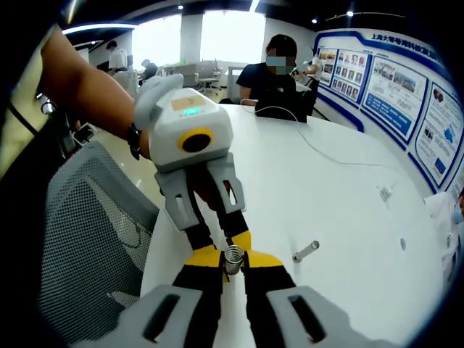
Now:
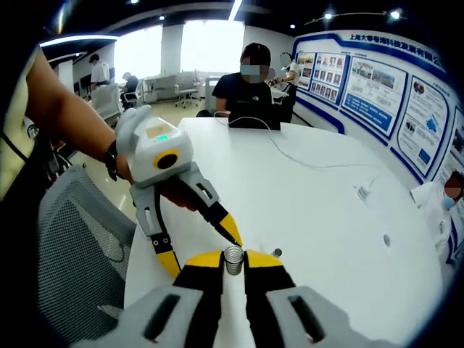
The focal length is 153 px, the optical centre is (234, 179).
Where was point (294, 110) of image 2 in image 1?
[315, 106]
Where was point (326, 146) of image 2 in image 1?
[350, 144]
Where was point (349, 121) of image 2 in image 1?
[370, 121]
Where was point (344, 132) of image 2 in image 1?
[364, 132]
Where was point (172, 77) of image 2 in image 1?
[191, 65]
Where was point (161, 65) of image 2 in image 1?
[180, 54]
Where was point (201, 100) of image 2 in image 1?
[222, 89]
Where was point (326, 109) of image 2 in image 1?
[347, 107]
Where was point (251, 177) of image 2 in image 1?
[281, 167]
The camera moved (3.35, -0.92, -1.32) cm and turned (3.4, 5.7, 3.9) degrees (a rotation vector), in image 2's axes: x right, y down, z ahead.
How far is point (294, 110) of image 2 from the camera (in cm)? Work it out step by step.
In image 1: (315, 106)
Lens distortion: too large to triangulate
Estimated depth ≈ 378.1 cm
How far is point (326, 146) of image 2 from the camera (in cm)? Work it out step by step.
In image 1: (350, 144)
Lens distortion: too large to triangulate
Estimated depth ≈ 58.4 cm
